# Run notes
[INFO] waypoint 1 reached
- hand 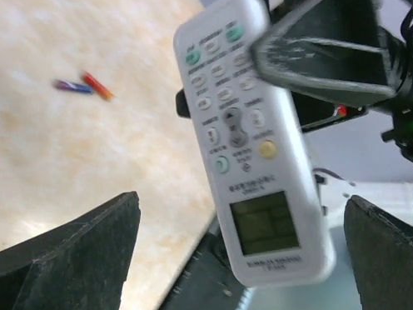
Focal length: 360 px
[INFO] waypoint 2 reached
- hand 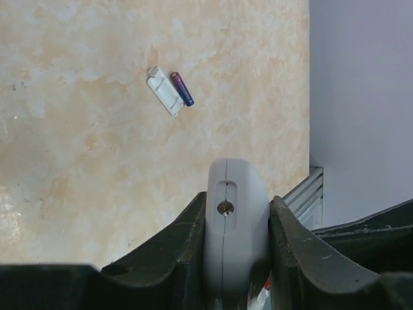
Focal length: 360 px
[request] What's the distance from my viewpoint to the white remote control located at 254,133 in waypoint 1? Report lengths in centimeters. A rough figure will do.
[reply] It's about 16 cm away.
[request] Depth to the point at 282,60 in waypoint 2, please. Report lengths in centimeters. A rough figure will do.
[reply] I'd estimate 62 cm.
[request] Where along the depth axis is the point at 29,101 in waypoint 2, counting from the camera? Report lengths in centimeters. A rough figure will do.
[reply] About 29 cm.
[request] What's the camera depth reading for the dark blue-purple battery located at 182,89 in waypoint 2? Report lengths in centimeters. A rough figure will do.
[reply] The depth is 41 cm.
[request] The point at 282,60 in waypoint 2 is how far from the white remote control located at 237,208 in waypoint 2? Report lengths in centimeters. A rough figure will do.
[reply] Approximately 55 cm.
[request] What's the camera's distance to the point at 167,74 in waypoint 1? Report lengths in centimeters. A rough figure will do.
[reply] I'd estimate 57 cm.
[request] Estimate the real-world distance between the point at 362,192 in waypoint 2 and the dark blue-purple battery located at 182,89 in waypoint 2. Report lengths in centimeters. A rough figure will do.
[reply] Roughly 56 cm in a straight line.
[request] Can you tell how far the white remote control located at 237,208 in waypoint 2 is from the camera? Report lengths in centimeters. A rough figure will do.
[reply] Maybe 11 cm.
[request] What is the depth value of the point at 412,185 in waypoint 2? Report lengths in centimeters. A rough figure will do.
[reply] Maybe 71 cm.
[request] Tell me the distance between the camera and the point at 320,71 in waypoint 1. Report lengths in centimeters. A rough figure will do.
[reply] 16 cm from the camera.
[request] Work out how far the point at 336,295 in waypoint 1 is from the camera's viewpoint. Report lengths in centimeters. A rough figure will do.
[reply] Somewhere near 76 cm.
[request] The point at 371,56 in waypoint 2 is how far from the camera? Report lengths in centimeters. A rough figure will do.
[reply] Around 69 cm.
